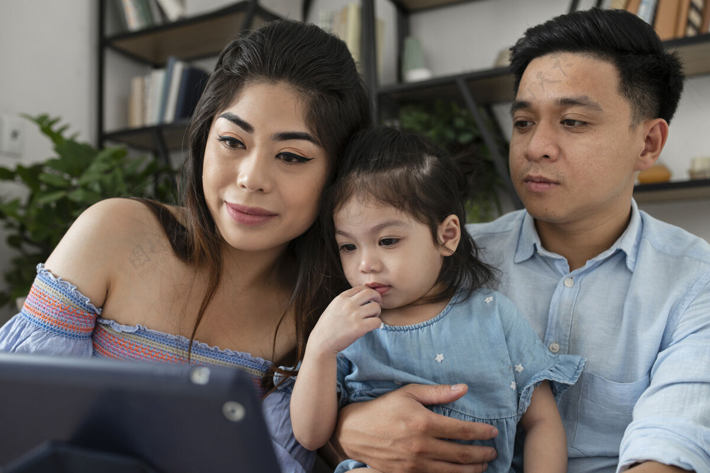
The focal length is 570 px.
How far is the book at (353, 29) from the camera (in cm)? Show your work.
Endpoints: (356, 3), (356, 62)
Physical size ≈ 25.7 cm
Apparent size = 62 − 3 = 59 px
Distance from the camera = focal length × physical size / apparent size = 570 × 25.7 / 59 = 248.3 cm
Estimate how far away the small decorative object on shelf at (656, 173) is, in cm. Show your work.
Endpoints: (637, 176), (671, 173)
Physical size ≈ 11.6 cm
Apparent size = √((671 − 637)² + (176 − 173)²) = 34 px
Distance from the camera = focal length × physical size / apparent size = 570 × 11.6 / 34 = 194.5 cm
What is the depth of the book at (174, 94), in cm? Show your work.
Endpoints: (177, 60), (165, 123)
Physical size ≈ 30.4 cm
Apparent size = √((177 − 165)² + (123 − 60)²) = 64 px
Distance from the camera = focal length × physical size / apparent size = 570 × 30.4 / 64 = 270.8 cm
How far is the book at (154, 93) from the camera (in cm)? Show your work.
Endpoints: (155, 69), (152, 125)
Physical size ≈ 27.0 cm
Apparent size = √((155 − 152)² + (125 − 69)²) = 56 px
Distance from the camera = focal length × physical size / apparent size = 570 × 27.0 / 56 = 274.8 cm
